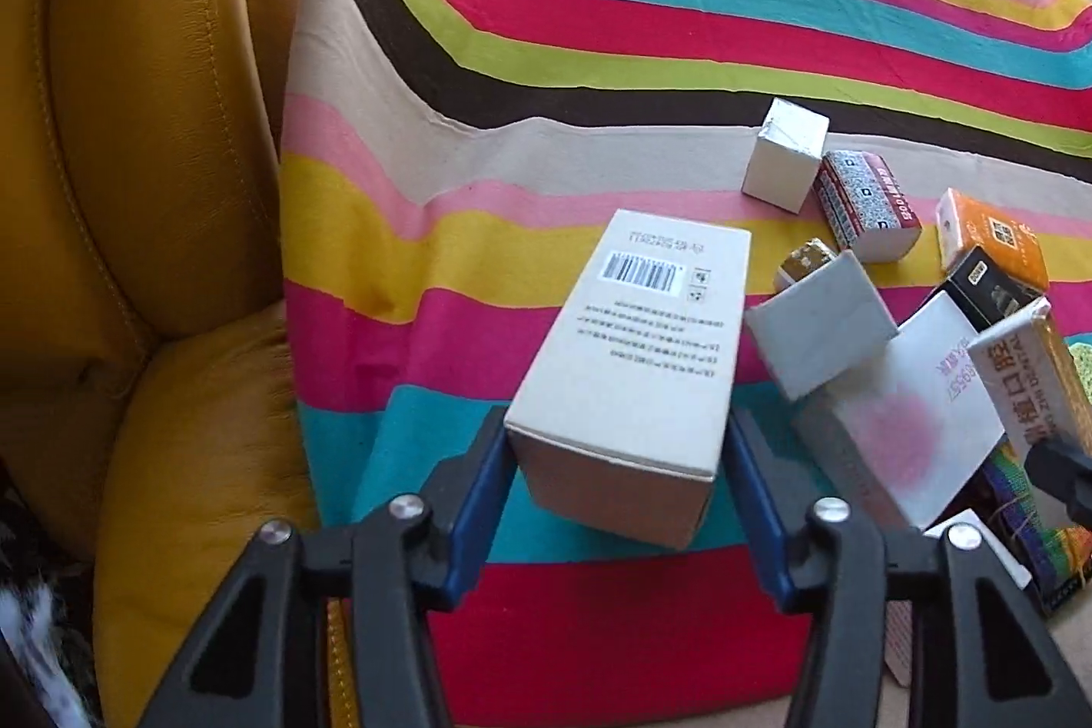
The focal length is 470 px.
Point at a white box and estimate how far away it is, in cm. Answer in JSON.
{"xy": [620, 406], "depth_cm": 10.6}
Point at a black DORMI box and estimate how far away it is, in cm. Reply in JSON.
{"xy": [983, 291], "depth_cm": 16.6}
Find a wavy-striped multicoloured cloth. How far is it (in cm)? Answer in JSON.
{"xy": [535, 48], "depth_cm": 29.6}
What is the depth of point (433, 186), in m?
0.224
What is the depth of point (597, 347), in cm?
11.7
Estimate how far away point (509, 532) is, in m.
0.150
